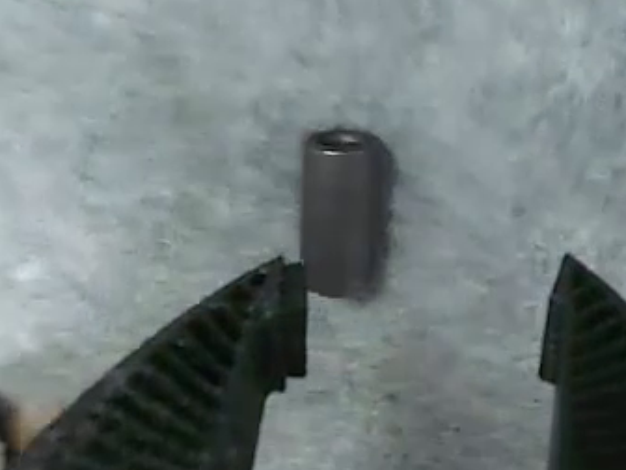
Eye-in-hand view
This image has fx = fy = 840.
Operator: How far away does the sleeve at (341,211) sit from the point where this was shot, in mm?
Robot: ~174 mm
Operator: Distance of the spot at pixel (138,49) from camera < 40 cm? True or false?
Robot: true
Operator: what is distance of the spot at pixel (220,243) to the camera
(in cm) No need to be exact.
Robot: ~19 cm
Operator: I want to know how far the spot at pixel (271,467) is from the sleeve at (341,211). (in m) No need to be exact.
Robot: ~0.08 m
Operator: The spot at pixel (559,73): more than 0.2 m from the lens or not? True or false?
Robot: false
